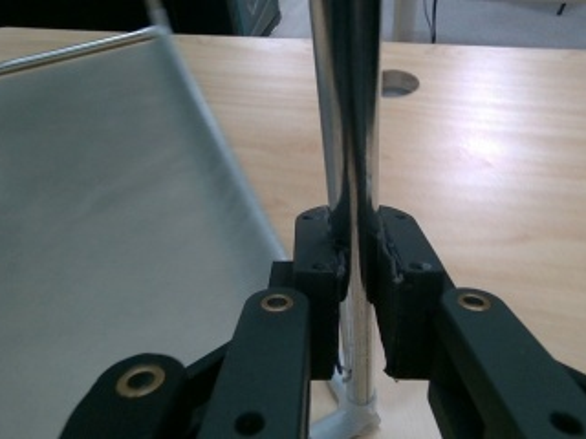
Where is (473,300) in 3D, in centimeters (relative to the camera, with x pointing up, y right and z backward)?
(-1.5, 3.4, -7.2)

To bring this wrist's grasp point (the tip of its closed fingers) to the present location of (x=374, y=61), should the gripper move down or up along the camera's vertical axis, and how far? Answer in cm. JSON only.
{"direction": "up", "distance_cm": 3.4}

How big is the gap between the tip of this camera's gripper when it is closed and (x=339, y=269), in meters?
0.031

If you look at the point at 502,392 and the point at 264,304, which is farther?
the point at 264,304

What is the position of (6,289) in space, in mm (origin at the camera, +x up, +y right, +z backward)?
(-41, -165, -239)

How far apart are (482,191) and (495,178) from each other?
16mm

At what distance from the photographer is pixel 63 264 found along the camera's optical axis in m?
0.246

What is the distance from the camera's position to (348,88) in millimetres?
65

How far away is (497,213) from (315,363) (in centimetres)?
19.1

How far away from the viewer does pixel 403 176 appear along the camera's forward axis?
0.260 m

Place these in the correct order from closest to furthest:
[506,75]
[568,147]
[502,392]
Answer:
[502,392], [568,147], [506,75]

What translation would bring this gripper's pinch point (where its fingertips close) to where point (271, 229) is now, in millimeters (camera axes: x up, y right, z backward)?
(2, -29, -130)

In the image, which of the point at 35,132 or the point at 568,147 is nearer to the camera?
the point at 568,147

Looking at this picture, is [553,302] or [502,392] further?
[553,302]

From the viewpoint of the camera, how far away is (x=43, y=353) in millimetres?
205

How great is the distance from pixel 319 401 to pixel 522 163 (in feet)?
0.659

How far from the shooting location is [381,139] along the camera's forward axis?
0.951ft

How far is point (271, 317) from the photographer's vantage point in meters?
0.069

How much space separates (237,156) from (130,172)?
7.9 cm

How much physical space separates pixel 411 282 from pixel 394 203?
176 mm

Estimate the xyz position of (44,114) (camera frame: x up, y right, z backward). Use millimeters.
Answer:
(97, -227, -379)

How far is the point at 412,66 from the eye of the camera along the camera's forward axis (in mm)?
361

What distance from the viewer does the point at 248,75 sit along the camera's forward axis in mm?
388

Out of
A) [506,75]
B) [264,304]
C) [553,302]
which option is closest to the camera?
[264,304]

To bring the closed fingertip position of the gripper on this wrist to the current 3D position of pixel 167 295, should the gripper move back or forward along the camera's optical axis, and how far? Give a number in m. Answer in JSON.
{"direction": "forward", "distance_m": 0.108}

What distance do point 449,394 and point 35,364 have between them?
207 millimetres

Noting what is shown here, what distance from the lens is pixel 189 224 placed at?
0.255 metres
